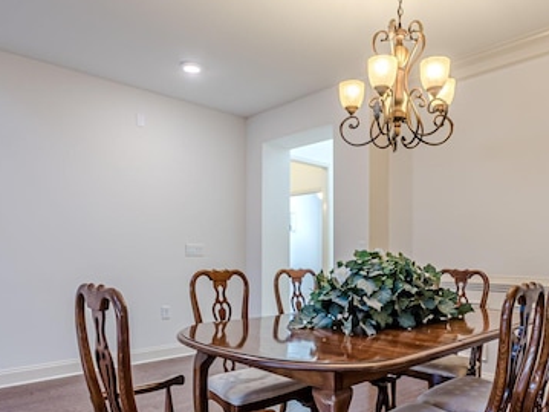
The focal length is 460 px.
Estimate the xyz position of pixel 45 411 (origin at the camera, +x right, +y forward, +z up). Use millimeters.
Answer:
(-1512, 3093, -1365)

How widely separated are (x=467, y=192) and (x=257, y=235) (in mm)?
2388

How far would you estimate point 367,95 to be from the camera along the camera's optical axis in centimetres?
403

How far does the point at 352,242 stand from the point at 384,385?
1845 mm

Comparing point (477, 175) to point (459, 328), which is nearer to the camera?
point (459, 328)

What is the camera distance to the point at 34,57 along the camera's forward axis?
155 inches

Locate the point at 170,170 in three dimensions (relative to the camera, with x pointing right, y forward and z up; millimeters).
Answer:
(-1036, 4766, 345)

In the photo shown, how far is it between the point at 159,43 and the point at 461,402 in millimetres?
3145

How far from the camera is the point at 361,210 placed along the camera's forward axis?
407 centimetres

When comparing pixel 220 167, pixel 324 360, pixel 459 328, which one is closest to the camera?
pixel 324 360

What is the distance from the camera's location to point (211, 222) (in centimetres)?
507

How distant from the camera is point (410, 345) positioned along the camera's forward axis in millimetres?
1558

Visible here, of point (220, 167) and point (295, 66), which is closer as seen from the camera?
point (295, 66)

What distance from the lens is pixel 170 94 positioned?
4.72 metres

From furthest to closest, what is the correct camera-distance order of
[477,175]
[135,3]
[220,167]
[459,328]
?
[220,167] → [477,175] → [135,3] → [459,328]

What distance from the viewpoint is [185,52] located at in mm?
3740

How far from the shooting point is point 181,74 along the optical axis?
419cm

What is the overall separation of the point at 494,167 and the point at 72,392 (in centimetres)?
364

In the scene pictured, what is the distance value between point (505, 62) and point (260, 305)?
134 inches

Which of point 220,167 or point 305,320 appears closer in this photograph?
point 305,320

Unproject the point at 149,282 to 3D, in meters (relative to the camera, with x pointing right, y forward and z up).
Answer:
(-1.20, 4.53, -0.75)

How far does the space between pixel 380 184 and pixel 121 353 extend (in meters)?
3.33

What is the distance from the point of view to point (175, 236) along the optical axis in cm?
476
